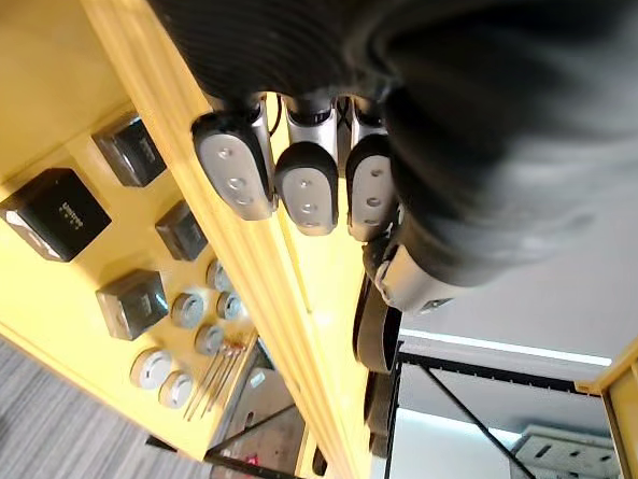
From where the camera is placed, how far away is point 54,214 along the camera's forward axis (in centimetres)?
50.3

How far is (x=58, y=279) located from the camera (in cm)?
53.6

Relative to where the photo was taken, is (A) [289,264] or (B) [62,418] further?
(B) [62,418]

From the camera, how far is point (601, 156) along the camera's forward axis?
0.159 ft

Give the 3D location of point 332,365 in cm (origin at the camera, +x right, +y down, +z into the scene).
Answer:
(1.3, 10.9, 27.6)

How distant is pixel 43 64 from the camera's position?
1.624 feet

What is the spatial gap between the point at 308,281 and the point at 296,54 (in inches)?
5.81

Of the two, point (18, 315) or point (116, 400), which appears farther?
point (116, 400)

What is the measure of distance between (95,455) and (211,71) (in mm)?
1134

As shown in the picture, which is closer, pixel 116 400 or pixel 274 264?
pixel 274 264

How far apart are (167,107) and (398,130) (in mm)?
107

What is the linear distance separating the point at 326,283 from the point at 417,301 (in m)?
0.16

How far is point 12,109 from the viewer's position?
0.46 m

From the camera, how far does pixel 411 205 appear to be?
0.07 m

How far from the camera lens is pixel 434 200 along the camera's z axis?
0.06m

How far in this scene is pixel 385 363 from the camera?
0.37 m

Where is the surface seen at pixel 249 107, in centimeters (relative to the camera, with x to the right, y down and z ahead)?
(-1.7, -3.3, 8.5)

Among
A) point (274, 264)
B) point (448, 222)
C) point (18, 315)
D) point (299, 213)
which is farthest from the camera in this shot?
point (18, 315)

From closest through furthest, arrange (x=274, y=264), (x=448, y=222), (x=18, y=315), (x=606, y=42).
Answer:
(x=606, y=42)
(x=448, y=222)
(x=274, y=264)
(x=18, y=315)

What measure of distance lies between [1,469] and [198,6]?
988 mm

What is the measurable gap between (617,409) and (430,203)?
1.10 metres

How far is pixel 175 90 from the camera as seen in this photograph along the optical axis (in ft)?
0.42

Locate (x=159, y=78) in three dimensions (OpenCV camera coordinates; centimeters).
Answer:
(-5.8, -5.9, 12.6)
